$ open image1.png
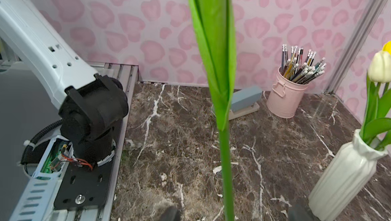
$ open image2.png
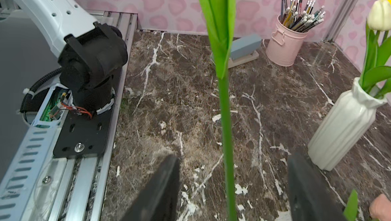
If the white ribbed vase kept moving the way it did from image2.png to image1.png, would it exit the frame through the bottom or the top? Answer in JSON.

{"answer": "the bottom"}

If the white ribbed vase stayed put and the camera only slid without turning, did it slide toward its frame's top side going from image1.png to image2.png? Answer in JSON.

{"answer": "no"}

